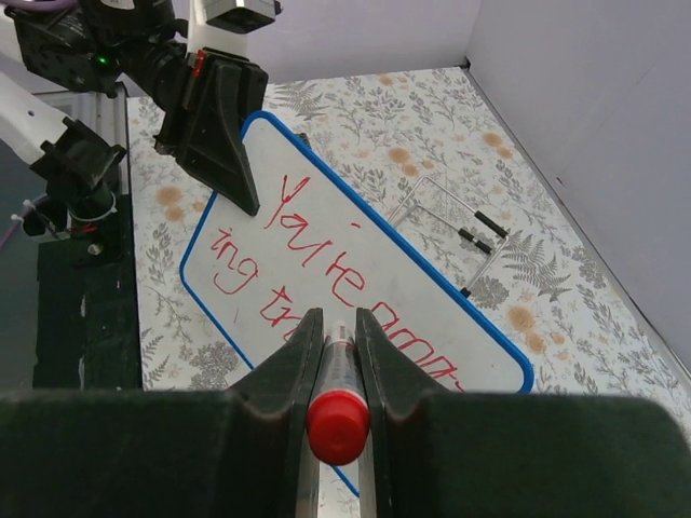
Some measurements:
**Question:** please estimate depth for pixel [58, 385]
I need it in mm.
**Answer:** roughly 507 millimeters

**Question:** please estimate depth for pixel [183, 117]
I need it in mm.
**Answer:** roughly 354 millimeters

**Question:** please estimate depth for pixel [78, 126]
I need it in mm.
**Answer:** roughly 536 millimeters

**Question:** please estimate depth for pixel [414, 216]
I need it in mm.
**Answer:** roughly 705 millimeters

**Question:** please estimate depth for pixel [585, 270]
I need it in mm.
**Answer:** roughly 683 millimeters

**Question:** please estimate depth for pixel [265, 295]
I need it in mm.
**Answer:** roughly 382 millimeters

